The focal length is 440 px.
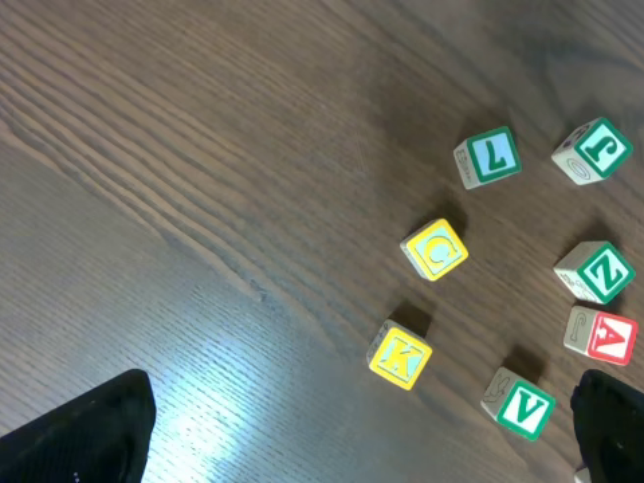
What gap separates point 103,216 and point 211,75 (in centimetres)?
12.0

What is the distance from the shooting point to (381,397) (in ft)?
0.973

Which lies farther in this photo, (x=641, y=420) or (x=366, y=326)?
(x=366, y=326)

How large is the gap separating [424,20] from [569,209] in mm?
170

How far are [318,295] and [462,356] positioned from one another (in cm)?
10.8

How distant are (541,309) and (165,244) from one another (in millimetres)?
264

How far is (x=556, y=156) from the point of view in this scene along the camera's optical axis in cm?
29.2

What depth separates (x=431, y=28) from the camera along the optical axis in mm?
303

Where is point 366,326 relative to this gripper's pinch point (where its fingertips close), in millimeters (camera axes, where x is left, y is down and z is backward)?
(-24, 25, -203)

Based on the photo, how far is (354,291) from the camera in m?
0.299

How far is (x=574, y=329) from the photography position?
0.283 m

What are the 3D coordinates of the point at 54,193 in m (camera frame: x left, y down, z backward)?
(0.179, -0.032, -0.307)

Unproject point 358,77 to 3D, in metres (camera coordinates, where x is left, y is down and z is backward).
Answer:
(-0.026, -0.115, -0.303)

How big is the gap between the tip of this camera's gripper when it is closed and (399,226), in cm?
21.4

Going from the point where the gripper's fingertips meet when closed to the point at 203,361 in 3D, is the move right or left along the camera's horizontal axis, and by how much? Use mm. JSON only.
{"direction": "left", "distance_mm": 87}

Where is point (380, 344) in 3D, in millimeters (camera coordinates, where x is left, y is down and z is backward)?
(-37, 64, -270)

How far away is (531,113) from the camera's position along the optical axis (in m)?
0.298

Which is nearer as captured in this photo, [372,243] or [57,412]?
[57,412]

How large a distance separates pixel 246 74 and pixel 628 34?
10.96 inches

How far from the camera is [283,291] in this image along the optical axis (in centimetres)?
30.1

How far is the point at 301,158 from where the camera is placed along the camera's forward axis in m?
0.303

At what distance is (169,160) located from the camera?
30.6 centimetres

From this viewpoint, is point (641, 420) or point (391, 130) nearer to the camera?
point (641, 420)

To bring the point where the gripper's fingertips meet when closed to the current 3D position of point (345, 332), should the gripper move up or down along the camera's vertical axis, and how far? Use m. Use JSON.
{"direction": "down", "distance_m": 0.028}
